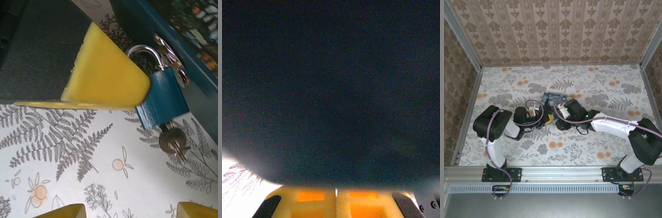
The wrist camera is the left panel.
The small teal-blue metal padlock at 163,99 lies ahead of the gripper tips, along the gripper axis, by 4.2 centimetres.
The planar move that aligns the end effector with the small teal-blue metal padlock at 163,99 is 1.6 centimetres right and 3.0 centimetres up.
